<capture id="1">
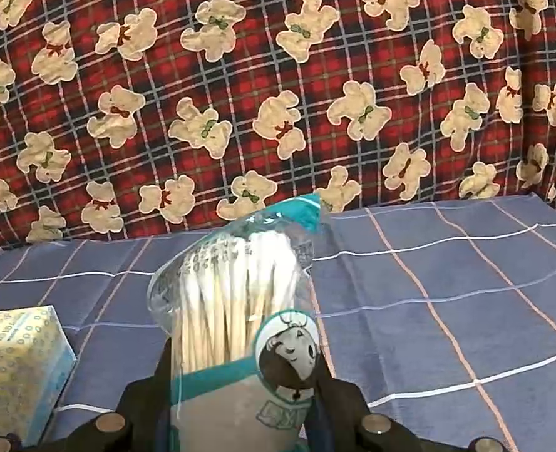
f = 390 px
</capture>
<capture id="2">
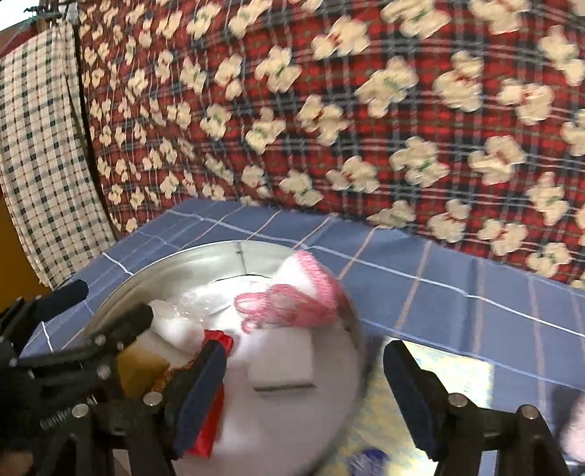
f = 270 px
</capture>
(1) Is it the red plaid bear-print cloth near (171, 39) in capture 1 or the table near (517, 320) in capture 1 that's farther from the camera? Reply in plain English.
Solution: The red plaid bear-print cloth is the farther one.
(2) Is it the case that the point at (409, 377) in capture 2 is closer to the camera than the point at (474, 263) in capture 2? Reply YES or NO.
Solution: YES
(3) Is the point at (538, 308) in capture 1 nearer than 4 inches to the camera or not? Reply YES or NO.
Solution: NO
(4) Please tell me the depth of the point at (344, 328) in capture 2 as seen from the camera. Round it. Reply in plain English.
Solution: It's about 9 inches away.
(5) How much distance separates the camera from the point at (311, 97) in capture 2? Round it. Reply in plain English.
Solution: It's roughly 13 inches from the lens.
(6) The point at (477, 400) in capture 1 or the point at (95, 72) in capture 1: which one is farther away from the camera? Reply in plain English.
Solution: Probably the point at (95, 72) in capture 1.
